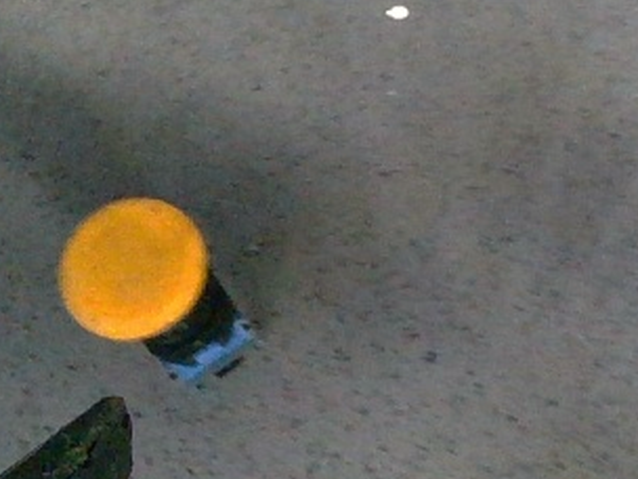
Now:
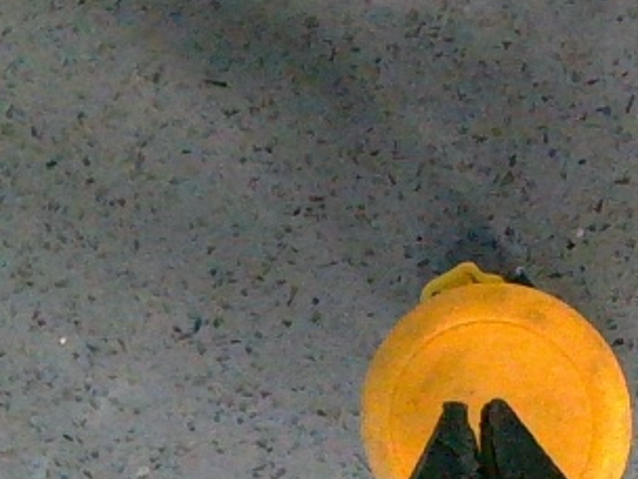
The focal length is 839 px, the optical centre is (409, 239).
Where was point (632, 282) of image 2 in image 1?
[277, 271]
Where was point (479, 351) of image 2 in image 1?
[117, 220]
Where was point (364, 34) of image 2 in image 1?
[124, 125]
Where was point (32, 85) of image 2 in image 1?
out of view
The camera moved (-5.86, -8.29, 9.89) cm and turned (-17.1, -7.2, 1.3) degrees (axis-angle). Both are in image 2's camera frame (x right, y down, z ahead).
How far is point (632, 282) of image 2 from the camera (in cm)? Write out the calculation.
Match in image 1: (277, 271)
Lens distortion: small
With the camera's turn undone = (277, 271) rotated by (17.1, 7.2, -1.3) degrees = (380, 18)
Parallax in y = 18 - 282 = -264 px
Pixels from centre = 18 - 239 = -221 px
Depth = (focal length · move down - pixels from centre · move ahead) / parallax = (839 · (-8.29) - (-221) · 9.89) / (-264) = (-6955.31 - (-2185.69)) / (-264) = -4769.62 / (-264) = 18.1 cm
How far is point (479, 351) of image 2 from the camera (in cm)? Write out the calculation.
Match in image 1: (117, 220)
Lens distortion: small
With the camera's turn undone = (117, 220) rotated by (17.1, 7.2, -1.3) degrees = (217, -29)
Parallax in y = -29 - 351 = -380 px
Pixels from centre = -29 - 239 = -268 px
Depth = (focal length · move down - pixels from centre · move ahead) / parallax = (839 · (-8.29) - (-268) · 9.89) / (-380) = (-6955.31 - (-2650.52)) / (-380) = -4304.79 / (-380) = 11.3 cm
